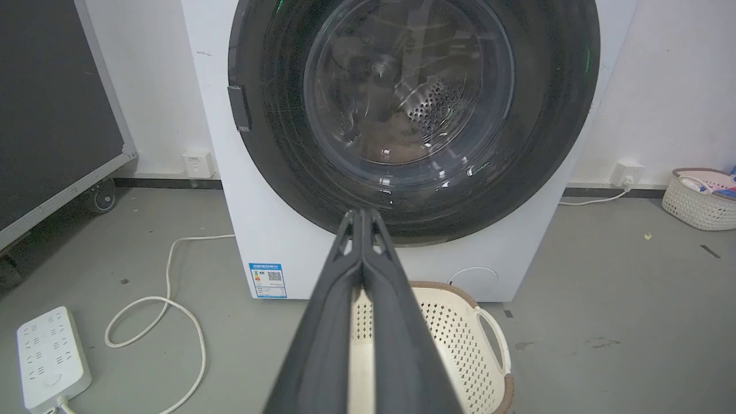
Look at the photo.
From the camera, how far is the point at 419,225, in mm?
469 mm
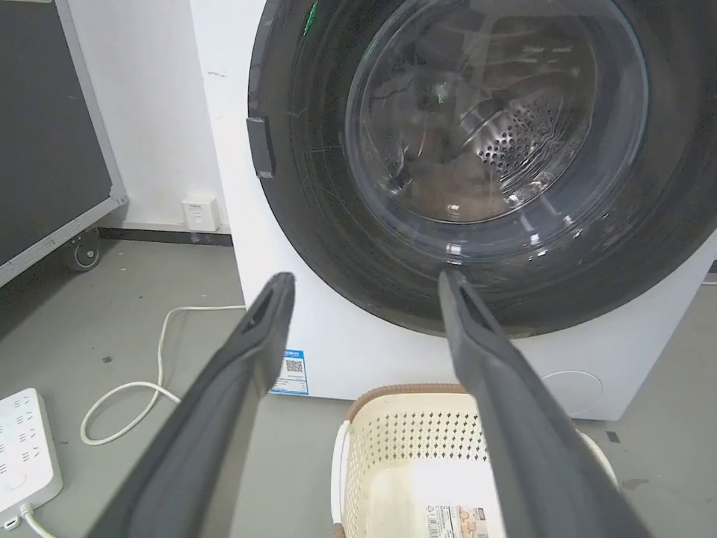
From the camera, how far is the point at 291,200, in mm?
410 mm
